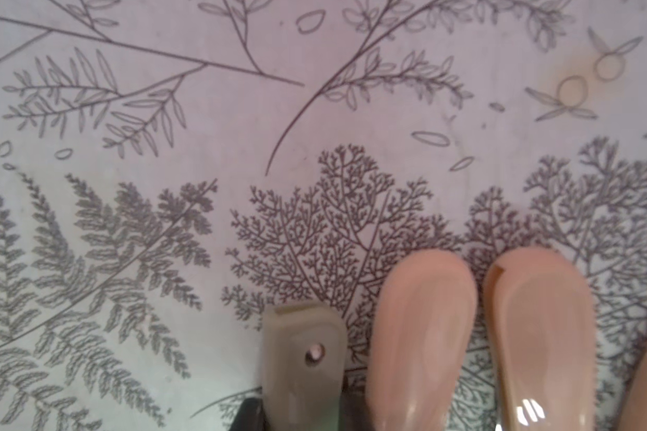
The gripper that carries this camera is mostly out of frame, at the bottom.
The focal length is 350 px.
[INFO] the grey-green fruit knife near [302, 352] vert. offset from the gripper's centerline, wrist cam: 1.0 inches up
